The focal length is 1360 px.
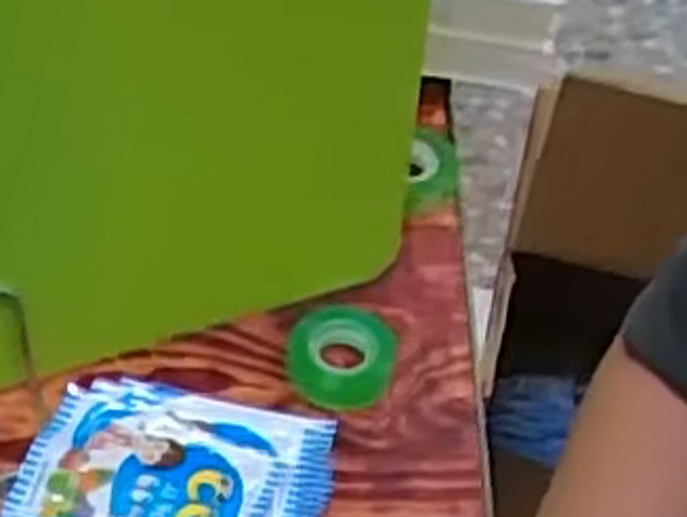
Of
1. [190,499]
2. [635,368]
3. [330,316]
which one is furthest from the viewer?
[330,316]

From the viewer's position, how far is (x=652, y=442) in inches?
18.08

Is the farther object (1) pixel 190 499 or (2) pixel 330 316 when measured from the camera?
(2) pixel 330 316

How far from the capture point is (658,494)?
0.445m

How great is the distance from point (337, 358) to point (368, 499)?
0.251 feet

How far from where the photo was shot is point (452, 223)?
0.741 m

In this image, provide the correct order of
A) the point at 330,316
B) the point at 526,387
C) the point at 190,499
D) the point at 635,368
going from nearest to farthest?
1. the point at 635,368
2. the point at 190,499
3. the point at 330,316
4. the point at 526,387

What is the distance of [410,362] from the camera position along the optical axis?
2.230 ft

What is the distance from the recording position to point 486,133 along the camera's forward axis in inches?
61.57

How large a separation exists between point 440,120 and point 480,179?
76.7 centimetres

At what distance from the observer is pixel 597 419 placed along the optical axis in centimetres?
47.9

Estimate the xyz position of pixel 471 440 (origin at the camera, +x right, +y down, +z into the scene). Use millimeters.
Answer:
(62, 87, 650)

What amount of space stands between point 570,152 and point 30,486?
32.4cm

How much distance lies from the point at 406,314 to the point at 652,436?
248mm

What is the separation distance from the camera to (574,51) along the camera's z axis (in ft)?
5.547

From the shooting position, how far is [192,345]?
2.176 ft

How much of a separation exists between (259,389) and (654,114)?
9.46 inches

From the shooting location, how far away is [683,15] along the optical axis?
6.125 ft

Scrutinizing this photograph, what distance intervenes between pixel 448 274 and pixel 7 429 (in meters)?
0.235

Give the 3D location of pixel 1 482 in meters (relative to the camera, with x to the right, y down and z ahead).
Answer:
(-0.155, 0.101, 0.611)

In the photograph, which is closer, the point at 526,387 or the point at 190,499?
the point at 190,499

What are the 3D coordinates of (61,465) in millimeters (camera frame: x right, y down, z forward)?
(-116, 85, 558)

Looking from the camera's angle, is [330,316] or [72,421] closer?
[72,421]
